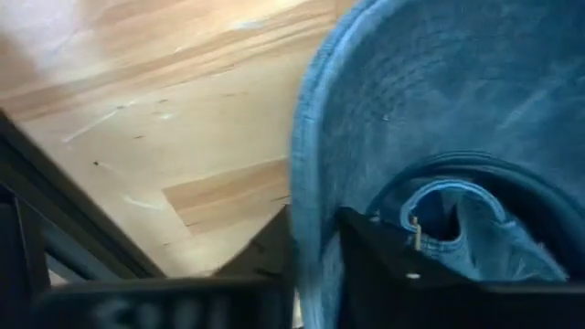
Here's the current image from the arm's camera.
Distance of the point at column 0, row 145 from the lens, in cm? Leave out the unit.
11.0
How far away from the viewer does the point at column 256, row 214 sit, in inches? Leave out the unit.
7.3
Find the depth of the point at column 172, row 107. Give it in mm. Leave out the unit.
125
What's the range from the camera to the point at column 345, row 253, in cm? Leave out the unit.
9.3
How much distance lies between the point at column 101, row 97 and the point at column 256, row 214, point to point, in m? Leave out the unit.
0.103
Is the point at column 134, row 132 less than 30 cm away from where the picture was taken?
yes
